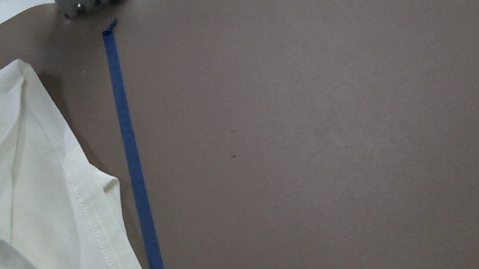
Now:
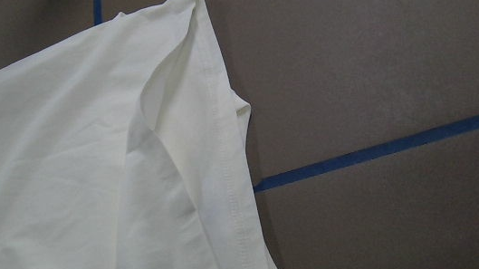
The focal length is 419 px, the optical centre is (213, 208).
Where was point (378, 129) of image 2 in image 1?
out of view
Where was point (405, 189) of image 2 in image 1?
out of view
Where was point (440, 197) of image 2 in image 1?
out of view
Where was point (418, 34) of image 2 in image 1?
out of view
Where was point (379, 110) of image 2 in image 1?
out of view
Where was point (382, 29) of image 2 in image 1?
out of view
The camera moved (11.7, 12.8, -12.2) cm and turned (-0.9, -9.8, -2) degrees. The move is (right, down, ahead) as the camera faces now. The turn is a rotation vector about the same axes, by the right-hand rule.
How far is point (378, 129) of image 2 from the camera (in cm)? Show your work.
Same point in image 1: out of view, so can't triangulate
Estimated depth ~ 30.9 cm
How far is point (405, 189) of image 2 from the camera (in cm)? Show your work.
Same point in image 1: out of view, so can't triangulate
Estimated depth ~ 28.8 cm
